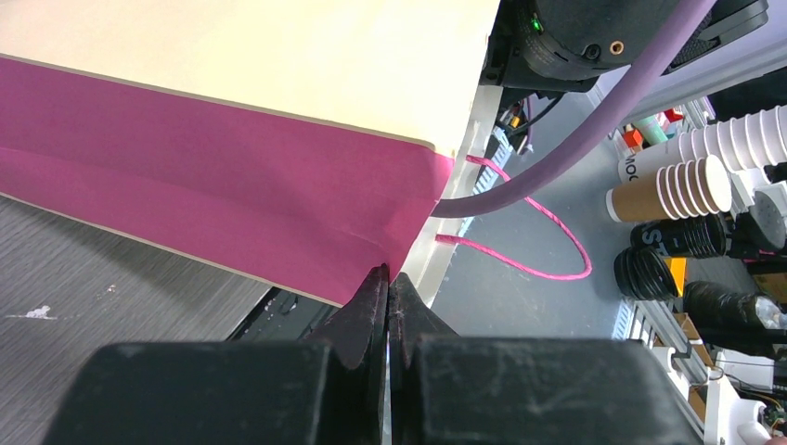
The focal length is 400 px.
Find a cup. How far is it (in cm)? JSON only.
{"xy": [632, 198], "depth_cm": 67.8}
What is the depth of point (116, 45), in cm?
13.5
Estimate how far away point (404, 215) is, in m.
0.129
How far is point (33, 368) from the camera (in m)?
0.240
